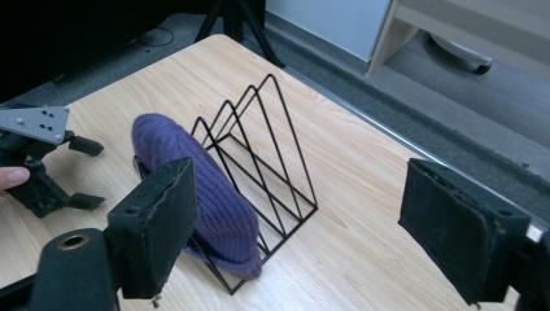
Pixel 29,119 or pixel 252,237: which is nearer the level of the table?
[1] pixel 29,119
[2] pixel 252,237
2
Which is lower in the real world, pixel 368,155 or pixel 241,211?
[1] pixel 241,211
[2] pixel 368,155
2
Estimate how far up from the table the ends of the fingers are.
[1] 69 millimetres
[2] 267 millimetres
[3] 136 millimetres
2
